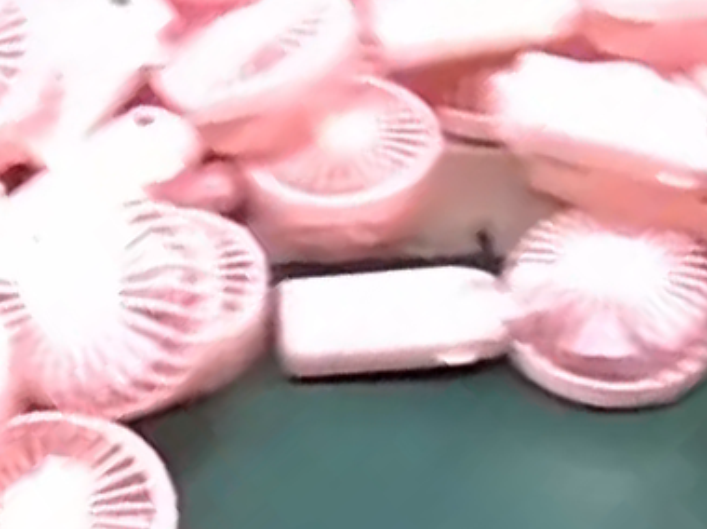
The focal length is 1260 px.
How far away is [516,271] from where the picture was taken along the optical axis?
55.5 centimetres

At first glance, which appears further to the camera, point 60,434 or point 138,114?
point 138,114

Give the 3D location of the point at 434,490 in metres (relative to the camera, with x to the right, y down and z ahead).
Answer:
(0.032, 0.091, 0.511)

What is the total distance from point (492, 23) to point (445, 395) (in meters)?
0.188

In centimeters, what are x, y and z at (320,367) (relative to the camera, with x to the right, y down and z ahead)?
(-1.4, 4.4, 53.7)

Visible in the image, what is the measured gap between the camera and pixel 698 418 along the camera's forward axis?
529 mm

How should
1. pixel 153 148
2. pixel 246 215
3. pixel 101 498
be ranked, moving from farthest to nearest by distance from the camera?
pixel 246 215
pixel 153 148
pixel 101 498

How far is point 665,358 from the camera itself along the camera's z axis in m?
0.532

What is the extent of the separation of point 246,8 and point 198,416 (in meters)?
0.183

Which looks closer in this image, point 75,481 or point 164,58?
point 75,481

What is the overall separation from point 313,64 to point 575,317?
156 mm

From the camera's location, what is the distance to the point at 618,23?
23.68 inches

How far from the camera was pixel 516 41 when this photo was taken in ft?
1.982

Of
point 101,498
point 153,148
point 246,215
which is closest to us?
point 101,498

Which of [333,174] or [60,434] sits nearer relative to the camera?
[60,434]

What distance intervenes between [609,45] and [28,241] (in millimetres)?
293

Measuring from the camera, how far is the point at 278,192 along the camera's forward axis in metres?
0.560

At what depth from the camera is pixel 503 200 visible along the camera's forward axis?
0.608m

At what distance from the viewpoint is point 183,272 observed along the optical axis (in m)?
0.464

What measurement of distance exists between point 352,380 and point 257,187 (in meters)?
0.101

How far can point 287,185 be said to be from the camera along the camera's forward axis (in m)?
0.564

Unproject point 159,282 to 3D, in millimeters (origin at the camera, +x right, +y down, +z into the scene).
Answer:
(-72, 7, 459)

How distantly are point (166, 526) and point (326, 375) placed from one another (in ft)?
0.394
